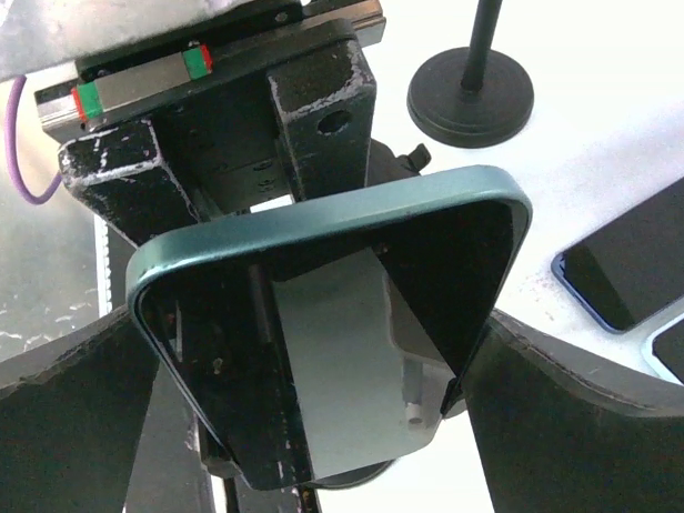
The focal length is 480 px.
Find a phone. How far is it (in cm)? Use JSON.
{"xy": [683, 235], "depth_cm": 35.3}
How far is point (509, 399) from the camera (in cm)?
10.5
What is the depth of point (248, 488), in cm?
32.4
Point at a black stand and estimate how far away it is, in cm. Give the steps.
Position in the image: (470, 99)
Endpoints: (454, 48), (532, 105)
Apparent size = √((532 - 454)² + (105 - 48)²) = 97 px
True size ≈ 9.2 cm
Distance = focal length × true size / apparent size = 480 × 9.2 / 97 = 45.5 cm
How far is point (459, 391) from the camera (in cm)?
14.1
